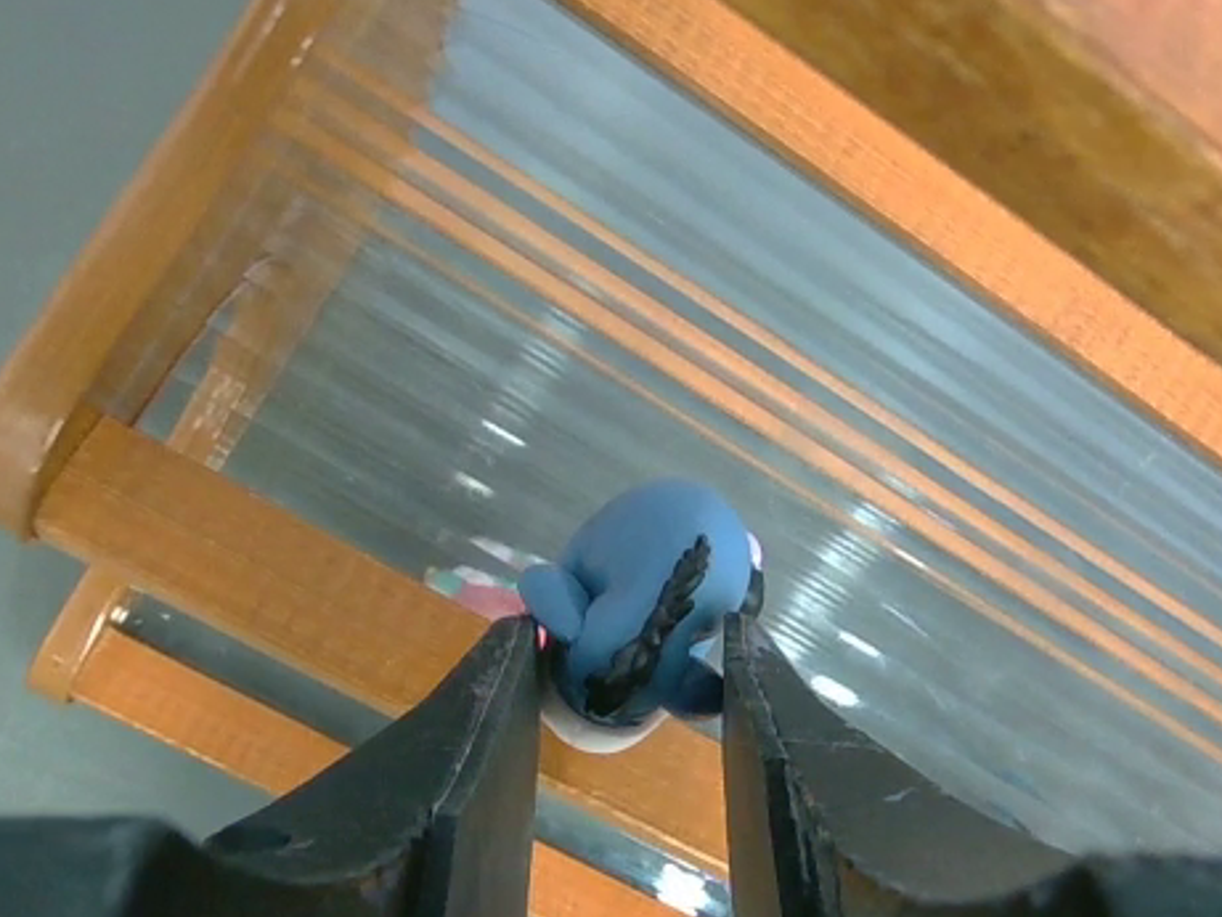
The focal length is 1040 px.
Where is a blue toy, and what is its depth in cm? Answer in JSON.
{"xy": [637, 600], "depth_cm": 14.5}
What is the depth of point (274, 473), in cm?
30.4
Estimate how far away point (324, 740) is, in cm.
29.1
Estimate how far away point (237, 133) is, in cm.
15.0
